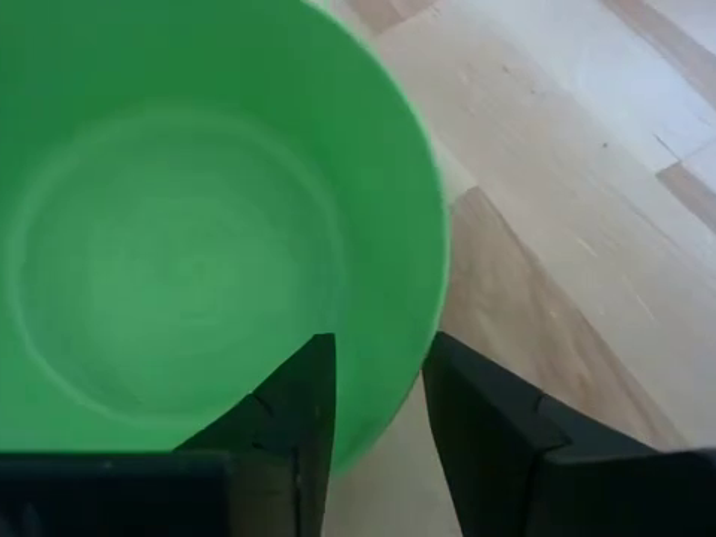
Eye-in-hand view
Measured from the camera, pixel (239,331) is 138 mm away.
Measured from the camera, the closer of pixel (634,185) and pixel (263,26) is pixel (263,26).
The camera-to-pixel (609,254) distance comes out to 142 mm.
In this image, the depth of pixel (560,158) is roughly 155 mm.
